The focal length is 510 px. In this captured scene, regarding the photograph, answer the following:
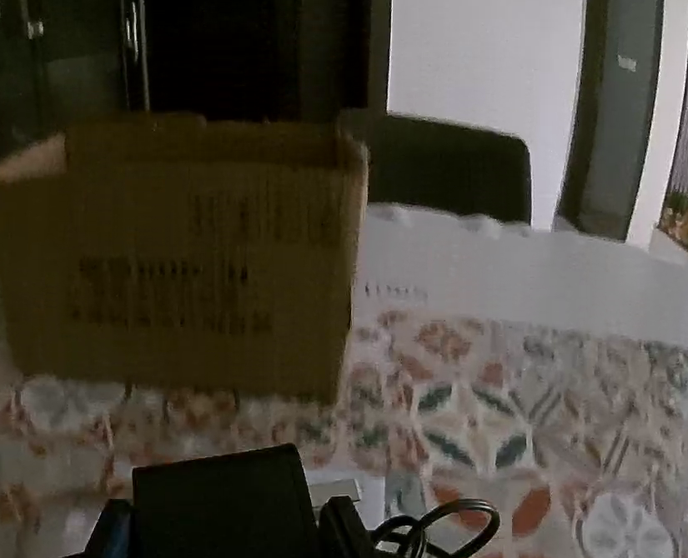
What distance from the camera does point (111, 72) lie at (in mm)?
1434

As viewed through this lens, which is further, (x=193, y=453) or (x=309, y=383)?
(x=309, y=383)

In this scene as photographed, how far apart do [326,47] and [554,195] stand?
863mm

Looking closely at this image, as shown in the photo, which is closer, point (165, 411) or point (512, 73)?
point (165, 411)

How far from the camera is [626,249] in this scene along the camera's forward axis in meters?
0.741

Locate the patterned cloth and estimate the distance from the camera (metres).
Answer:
(593,406), 0.365 metres

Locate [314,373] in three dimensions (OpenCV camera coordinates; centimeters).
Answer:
(-1.8, 5.9, 31.8)

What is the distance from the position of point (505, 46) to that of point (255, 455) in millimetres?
1564

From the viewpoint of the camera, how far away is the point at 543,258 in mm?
630

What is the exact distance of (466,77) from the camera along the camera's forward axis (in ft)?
4.671

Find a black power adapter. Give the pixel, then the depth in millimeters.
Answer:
(226, 556), 96 millimeters

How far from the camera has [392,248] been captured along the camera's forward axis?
584 millimetres

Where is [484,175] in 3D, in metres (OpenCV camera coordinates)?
(0.251, -0.187, 0.875)

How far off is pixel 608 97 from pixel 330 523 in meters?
3.756

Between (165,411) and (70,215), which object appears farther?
(165,411)

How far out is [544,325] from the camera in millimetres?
473

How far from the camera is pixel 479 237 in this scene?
66.0 centimetres

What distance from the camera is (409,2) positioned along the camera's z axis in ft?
4.305

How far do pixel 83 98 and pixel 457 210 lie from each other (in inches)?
49.76
